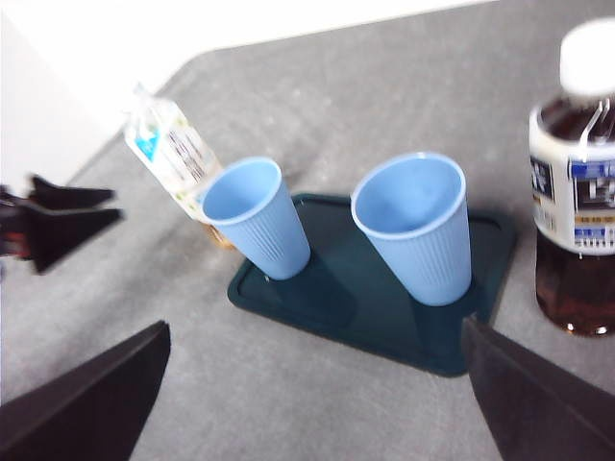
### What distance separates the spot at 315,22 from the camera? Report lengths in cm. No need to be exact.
81

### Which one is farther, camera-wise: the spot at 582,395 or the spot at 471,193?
spot at 471,193

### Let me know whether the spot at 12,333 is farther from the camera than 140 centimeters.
No

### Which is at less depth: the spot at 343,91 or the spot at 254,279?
spot at 254,279

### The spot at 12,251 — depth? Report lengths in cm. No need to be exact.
36

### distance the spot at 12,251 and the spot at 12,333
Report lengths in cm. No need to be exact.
30

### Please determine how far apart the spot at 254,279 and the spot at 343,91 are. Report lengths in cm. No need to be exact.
34

